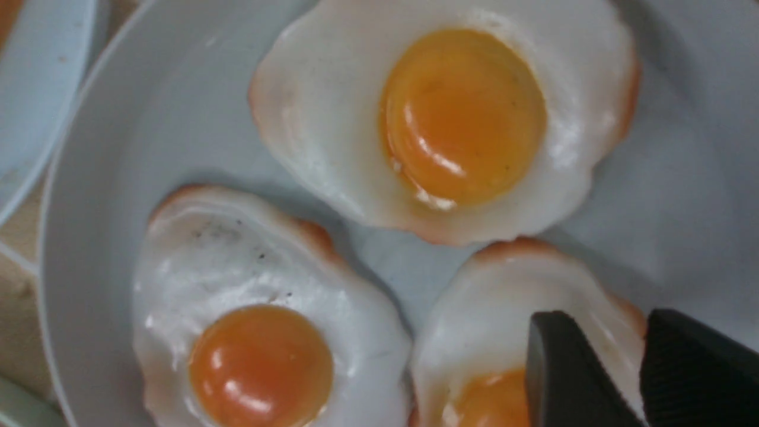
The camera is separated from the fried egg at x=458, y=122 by 124 millimetres.
